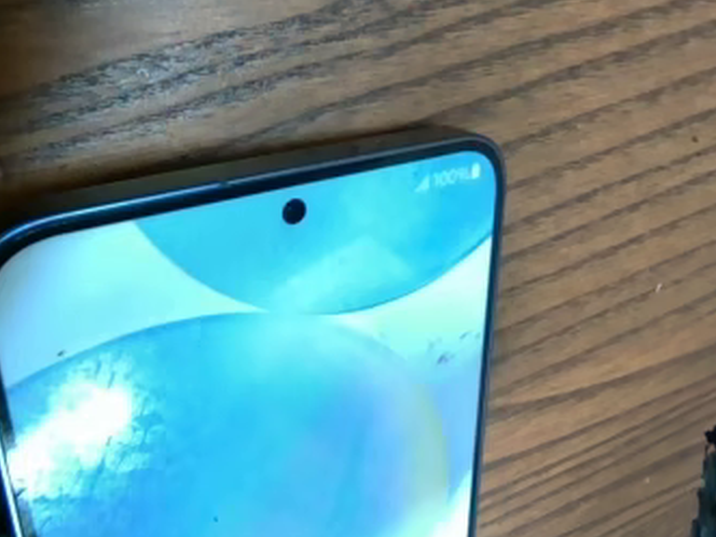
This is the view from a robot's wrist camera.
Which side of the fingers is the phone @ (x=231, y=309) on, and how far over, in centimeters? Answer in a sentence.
With respect to the gripper tips, the lateral displacement of the phone @ (x=231, y=309) is 1.8 centimeters to the left.
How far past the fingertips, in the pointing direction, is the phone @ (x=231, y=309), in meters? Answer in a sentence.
The phone @ (x=231, y=309) lies ahead of the gripper tips, along the gripper axis, by 0.009 meters.
